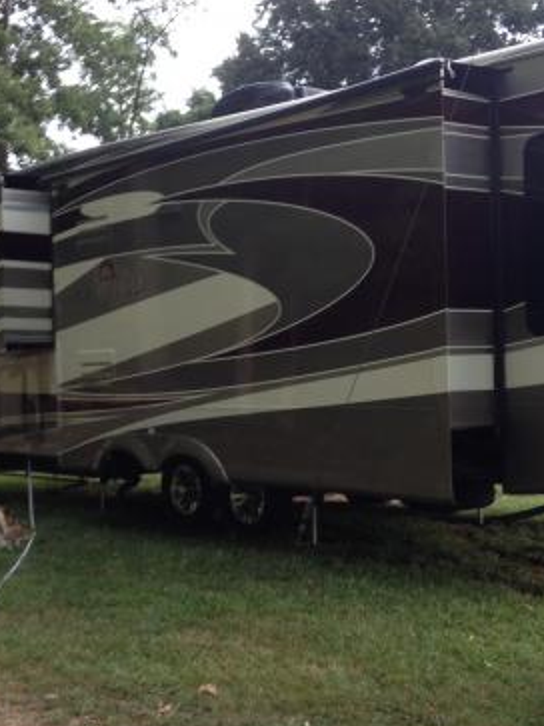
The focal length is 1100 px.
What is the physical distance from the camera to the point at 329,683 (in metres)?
5.08

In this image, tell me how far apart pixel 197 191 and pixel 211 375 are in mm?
1431

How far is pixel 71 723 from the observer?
4773mm

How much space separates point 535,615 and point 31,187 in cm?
617

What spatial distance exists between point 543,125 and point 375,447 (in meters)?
2.28

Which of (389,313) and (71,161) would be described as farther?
(71,161)

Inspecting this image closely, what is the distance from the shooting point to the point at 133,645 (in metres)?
5.79

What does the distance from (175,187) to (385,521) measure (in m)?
3.27

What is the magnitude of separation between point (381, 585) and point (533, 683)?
2086 millimetres

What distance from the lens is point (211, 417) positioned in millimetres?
8380

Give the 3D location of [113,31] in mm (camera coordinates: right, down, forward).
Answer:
(-2941, -6142, 20337)

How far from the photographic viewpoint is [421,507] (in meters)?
7.50

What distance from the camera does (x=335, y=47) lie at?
2556cm

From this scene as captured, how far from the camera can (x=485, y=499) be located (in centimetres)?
719

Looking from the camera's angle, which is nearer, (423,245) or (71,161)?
(423,245)

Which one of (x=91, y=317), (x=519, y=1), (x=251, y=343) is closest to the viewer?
(x=251, y=343)

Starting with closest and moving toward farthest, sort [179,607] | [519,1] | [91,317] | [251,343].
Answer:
[179,607], [251,343], [91,317], [519,1]

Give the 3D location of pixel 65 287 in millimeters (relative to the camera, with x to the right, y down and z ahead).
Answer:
(-1856, -681, 9873)

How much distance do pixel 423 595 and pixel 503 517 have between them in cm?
122

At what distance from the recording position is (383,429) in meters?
7.11

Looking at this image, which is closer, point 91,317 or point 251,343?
point 251,343

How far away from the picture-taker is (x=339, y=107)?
24.5ft

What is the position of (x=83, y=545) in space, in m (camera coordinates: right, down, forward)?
(-1.51, 1.46, 8.82)
